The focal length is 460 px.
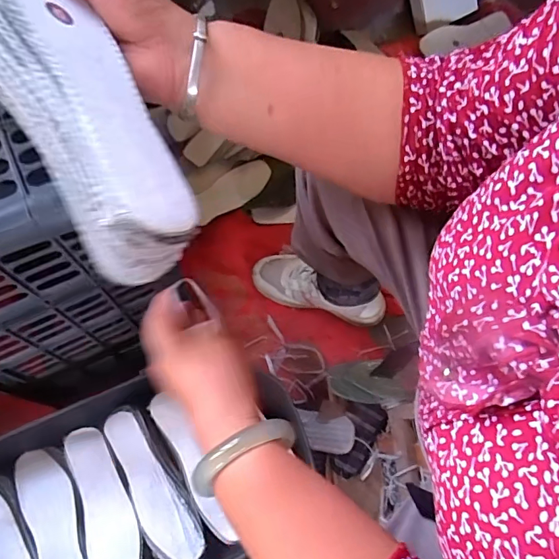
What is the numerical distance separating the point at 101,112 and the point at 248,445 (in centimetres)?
20.8

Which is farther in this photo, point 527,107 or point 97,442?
point 97,442

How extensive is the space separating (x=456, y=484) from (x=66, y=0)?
1.180 ft

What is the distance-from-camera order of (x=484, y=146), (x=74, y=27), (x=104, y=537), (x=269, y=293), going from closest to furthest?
(x=74, y=27) → (x=484, y=146) → (x=104, y=537) → (x=269, y=293)

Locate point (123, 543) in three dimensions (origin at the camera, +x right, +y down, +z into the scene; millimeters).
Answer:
(-208, 355, 594)

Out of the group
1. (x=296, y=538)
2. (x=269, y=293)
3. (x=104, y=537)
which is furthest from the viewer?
(x=269, y=293)

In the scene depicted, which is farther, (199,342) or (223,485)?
(199,342)

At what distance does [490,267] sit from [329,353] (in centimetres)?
55.4

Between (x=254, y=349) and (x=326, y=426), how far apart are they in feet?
0.604

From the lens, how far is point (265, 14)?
94.6 cm

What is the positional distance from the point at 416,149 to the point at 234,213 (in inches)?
23.77

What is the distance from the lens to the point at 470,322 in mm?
248

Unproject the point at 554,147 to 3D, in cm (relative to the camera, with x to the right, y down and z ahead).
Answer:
(13.8, -6.5, 23.4)

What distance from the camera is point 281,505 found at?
10.28 inches

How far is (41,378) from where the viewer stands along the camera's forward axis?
0.645 metres

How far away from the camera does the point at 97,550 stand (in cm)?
59.4

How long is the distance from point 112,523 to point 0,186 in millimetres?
458

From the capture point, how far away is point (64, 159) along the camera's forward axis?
258 millimetres

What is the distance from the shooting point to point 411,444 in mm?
720

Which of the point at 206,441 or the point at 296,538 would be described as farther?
the point at 206,441

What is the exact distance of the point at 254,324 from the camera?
2.675ft

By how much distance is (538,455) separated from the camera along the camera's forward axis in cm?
20.9

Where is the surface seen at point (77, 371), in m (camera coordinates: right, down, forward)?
(-0.301, 0.140, 0.692)
